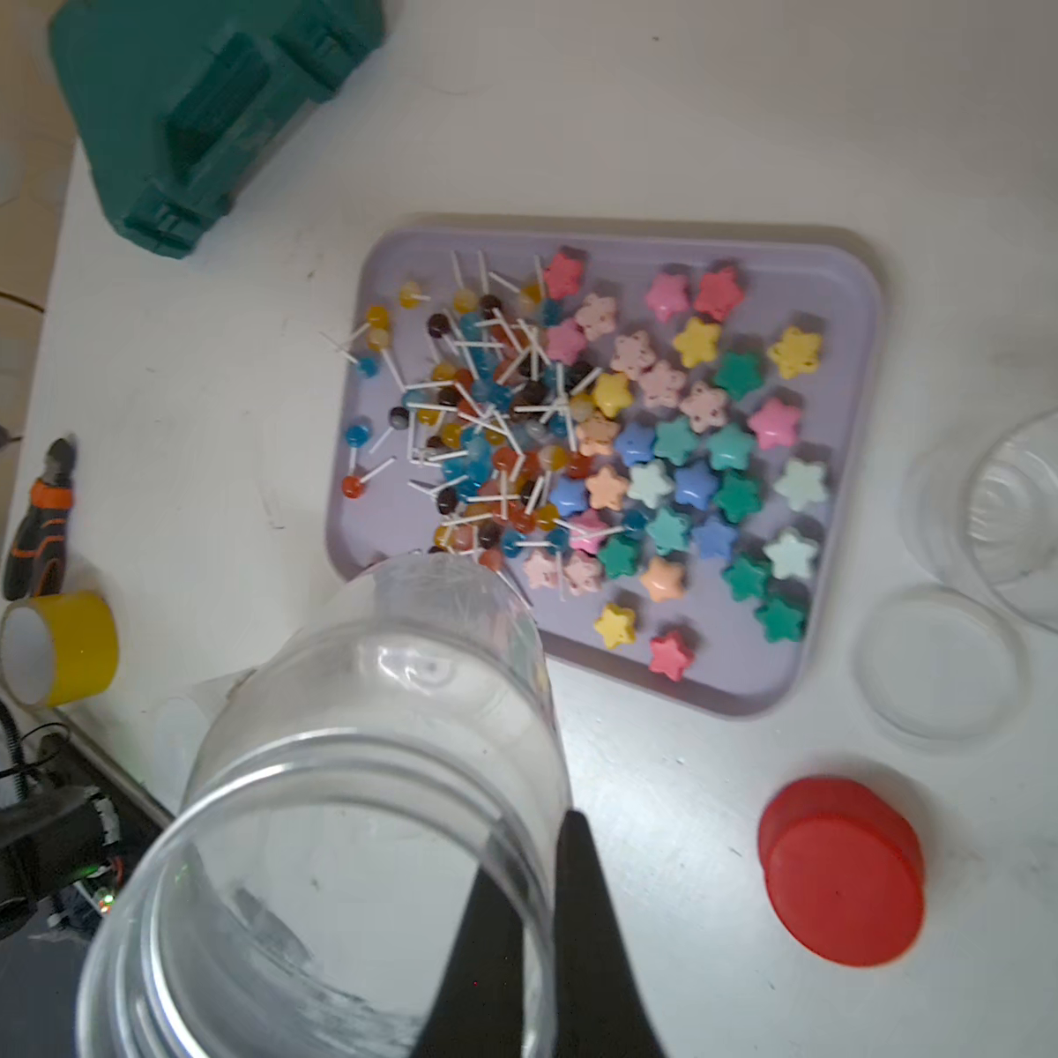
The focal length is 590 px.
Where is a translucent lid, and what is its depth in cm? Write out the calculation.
Pixel: (939, 655)
Opposite edges: (941, 589), (941, 748)
Size in the image = 748 - 589 = 159 px
Real size ≈ 6.8 cm
Depth = focal length × real size / size in the image = 590 × 6.8 / 159 = 25.2 cm
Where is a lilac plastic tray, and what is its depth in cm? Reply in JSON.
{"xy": [809, 288], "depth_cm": 28.8}
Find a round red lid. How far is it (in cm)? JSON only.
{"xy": [838, 846], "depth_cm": 26.4}
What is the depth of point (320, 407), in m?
0.42
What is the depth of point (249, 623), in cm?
45.8
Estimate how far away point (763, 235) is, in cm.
29.9
